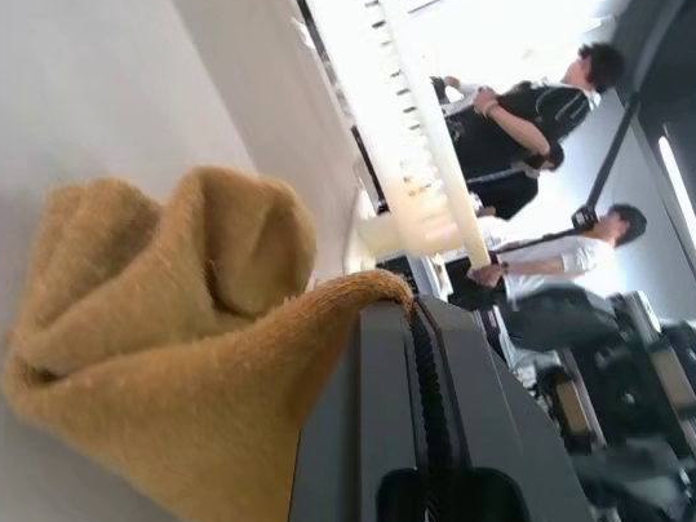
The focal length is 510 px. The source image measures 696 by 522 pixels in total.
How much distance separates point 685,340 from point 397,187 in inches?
6.31

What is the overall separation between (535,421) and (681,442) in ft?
0.581

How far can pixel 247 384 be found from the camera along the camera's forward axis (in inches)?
3.68

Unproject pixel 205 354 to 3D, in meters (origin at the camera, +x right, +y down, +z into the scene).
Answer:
(-0.027, 0.018, 0.096)

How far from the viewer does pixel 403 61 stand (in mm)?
254

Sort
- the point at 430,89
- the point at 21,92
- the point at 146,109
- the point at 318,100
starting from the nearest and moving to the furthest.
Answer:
the point at 21,92 → the point at 146,109 → the point at 430,89 → the point at 318,100

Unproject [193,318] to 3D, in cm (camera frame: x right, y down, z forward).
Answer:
(-3.7, 1.4, 12.1)

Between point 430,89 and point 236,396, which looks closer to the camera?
point 236,396

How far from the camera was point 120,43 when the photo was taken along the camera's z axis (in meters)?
0.191

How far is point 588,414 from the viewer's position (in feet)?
0.637

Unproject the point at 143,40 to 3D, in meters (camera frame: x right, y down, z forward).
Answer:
(-0.082, -0.089, 0.207)

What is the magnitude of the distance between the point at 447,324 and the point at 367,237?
0.356m

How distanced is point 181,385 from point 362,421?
47 millimetres

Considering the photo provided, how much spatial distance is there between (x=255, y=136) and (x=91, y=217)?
18.1 cm

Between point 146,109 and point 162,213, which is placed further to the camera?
point 146,109

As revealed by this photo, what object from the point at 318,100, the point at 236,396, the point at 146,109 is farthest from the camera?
the point at 318,100

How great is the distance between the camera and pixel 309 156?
387mm

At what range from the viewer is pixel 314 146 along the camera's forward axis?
0.409 meters

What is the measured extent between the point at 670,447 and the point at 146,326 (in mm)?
203

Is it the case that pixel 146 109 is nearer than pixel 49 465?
No

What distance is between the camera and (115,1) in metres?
0.197

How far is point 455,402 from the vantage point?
6.4 cm

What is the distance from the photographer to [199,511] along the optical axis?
11.1cm
